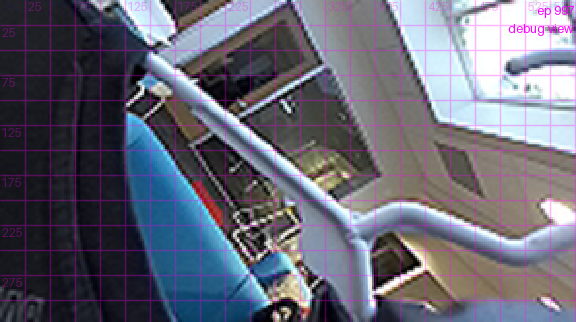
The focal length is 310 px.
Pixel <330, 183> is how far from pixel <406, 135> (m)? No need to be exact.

About 1.2 m apart.

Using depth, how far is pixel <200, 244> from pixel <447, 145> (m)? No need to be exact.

Around 3.1 m.

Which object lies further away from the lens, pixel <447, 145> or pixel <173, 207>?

Pixel <447, 145>, I'd say.

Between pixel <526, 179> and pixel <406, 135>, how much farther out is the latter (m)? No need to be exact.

Roughly 1.7 m.

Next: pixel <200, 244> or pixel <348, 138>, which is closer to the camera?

The nearer one is pixel <200, 244>.

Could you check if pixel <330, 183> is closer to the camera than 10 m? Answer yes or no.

yes

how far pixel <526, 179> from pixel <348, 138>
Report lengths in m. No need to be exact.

The distance is about 2.1 m.

